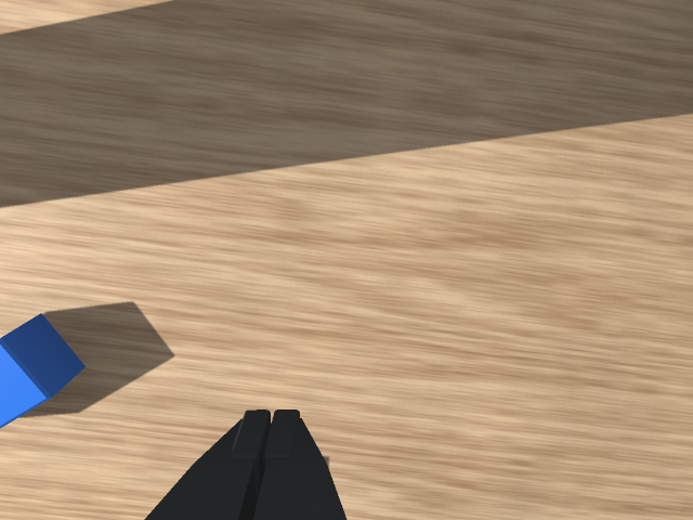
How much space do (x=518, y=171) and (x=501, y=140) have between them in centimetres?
1.6

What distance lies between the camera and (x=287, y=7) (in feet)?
0.678

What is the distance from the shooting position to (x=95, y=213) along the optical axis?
230mm

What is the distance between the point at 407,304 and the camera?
0.791 ft

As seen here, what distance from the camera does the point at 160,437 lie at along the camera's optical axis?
0.854 feet

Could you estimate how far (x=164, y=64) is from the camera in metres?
0.213

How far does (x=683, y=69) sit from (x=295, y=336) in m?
0.212

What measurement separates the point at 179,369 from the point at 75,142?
0.385ft

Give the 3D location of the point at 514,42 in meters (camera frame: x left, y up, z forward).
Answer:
(-0.072, 0.092, 0.210)

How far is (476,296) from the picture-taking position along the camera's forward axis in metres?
0.240

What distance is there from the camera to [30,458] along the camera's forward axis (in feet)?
0.866

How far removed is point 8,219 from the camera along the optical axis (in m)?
0.230

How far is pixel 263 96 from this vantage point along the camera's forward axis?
0.709 ft

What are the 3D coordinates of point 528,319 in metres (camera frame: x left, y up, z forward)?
(-0.090, -0.029, 0.243)

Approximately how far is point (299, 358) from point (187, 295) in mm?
63

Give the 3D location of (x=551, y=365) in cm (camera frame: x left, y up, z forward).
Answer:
(-10.4, -5.3, 24.9)
